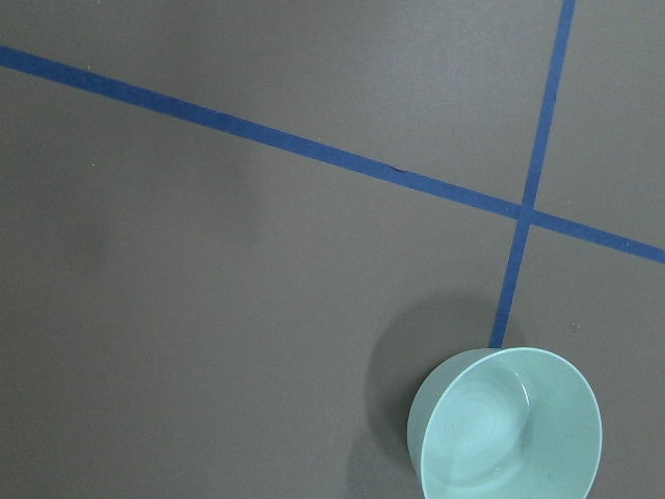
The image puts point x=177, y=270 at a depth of 26.8 cm.
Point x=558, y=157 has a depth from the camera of 32.3 cm.
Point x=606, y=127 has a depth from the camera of 33.1 cm.
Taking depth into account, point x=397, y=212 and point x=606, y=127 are 16.4 cm apart.
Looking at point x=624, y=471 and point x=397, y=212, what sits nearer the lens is point x=397, y=212.
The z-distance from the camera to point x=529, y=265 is 32.1 cm.
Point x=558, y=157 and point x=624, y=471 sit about 23.2 cm from each other.
